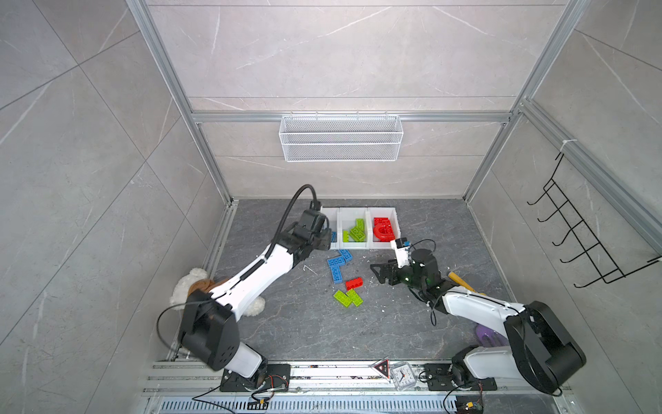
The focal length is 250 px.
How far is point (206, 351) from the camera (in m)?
0.438
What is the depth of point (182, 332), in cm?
45.1
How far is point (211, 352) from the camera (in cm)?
42.5
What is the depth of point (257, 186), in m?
1.208
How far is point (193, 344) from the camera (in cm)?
44.9
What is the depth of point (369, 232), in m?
1.011
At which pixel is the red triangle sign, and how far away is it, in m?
(384, 365), 0.769 m
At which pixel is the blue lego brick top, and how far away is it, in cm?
(347, 255), 100.6 cm
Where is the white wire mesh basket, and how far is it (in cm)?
(380, 141), 89.9 cm
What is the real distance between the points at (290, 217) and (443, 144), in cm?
73.7
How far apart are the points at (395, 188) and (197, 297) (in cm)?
99.2
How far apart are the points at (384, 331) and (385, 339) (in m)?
0.024
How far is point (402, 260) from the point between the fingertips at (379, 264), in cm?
10.9
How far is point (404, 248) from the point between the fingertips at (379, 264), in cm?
13.3
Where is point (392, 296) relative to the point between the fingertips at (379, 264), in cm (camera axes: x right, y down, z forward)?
5.4, 12.3, 3.1
